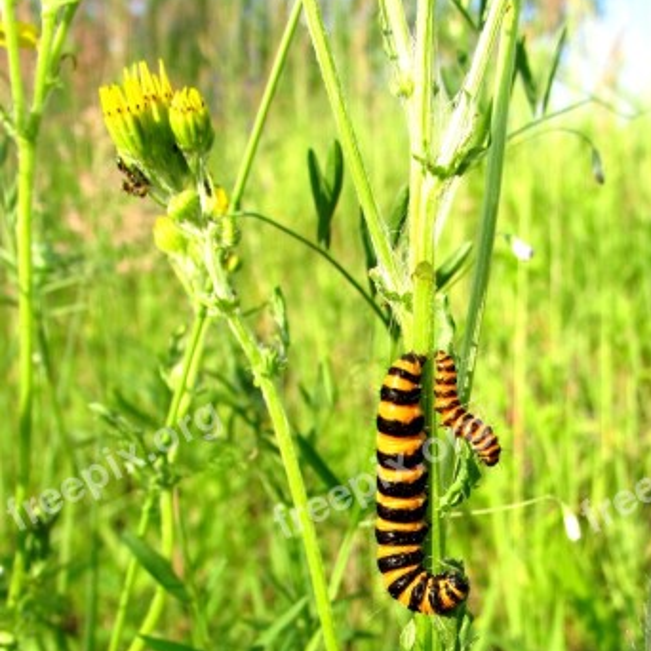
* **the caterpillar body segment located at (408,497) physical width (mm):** 4
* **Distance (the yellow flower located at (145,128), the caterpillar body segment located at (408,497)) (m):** 0.042
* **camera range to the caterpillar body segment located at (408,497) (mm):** 140
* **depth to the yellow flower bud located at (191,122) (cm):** 14.5
